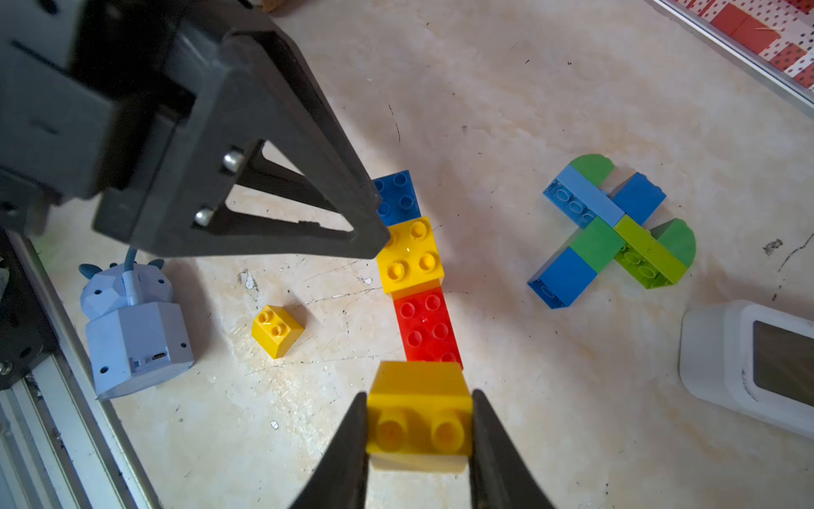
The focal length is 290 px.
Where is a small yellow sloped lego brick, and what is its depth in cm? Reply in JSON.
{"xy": [419, 398], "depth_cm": 8.5}
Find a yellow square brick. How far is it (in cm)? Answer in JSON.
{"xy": [408, 260], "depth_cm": 14.3}
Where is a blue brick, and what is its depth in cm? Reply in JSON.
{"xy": [637, 197], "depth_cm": 25.5}
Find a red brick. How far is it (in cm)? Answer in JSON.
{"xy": [427, 336], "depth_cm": 16.7}
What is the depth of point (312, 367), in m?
0.262
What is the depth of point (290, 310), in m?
0.275
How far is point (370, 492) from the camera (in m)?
0.236
